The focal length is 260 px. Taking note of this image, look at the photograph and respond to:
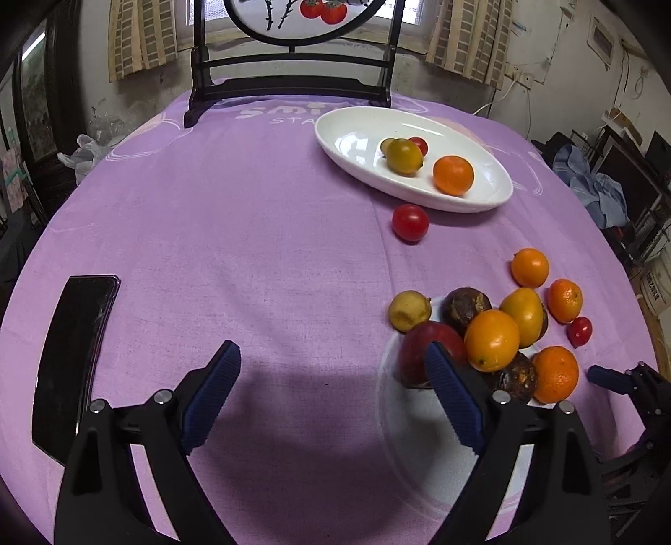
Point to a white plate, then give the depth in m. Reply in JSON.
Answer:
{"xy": [361, 141], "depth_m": 0.305}

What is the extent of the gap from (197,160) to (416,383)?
1.019ft

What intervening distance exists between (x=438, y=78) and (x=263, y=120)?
93.5 centimetres

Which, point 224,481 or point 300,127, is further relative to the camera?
point 300,127

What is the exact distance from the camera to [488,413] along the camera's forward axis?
0.063 meters

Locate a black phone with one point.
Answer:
(76, 356)

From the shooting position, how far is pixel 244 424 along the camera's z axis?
0.116 metres

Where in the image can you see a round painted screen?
(297, 19)

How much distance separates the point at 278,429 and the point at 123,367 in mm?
110

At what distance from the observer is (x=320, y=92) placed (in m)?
0.377

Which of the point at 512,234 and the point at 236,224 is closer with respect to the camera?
the point at 236,224

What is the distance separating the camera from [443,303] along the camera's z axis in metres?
0.162

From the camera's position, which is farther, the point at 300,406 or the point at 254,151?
the point at 254,151

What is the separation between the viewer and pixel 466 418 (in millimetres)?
68

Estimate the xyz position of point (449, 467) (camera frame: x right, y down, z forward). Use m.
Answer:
(0.068, 0.111, 0.107)

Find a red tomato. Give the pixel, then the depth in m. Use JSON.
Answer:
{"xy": [410, 222], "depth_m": 0.191}

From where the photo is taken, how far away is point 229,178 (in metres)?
0.236

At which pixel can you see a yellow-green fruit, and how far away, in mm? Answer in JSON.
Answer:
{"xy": [404, 156], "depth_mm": 240}

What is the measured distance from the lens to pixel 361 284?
178 millimetres

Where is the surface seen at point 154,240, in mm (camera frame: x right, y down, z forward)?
(-149, -30, 180)

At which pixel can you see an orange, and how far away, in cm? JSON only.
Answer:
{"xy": [453, 175], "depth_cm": 22.6}

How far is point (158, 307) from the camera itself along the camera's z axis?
148 millimetres
